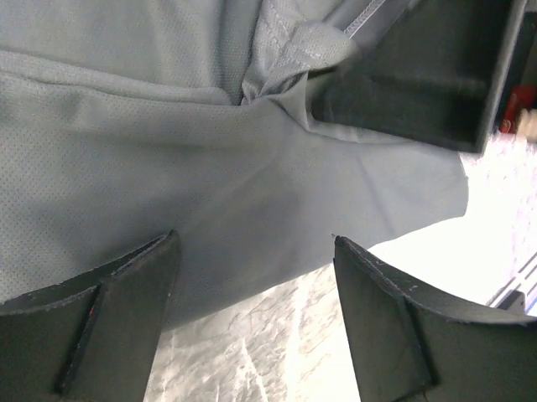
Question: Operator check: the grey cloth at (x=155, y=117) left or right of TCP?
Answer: Left.

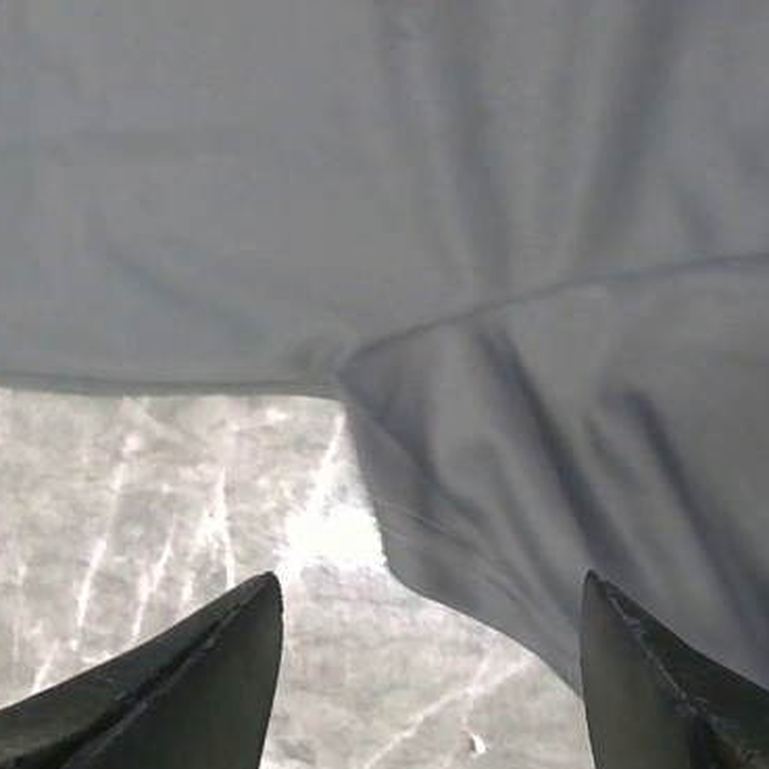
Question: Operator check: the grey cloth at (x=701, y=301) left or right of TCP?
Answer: Right.

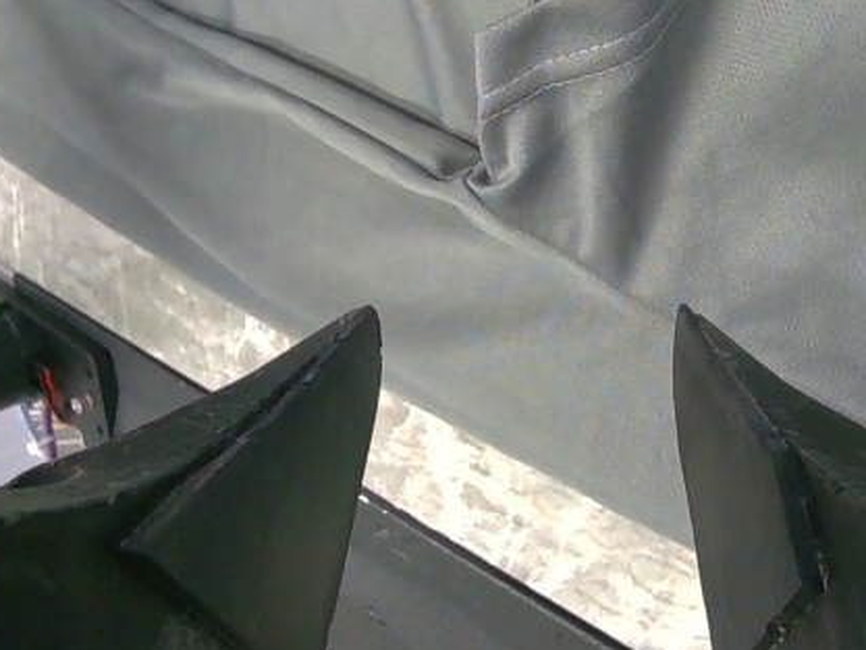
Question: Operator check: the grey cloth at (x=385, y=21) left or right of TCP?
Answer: Left.

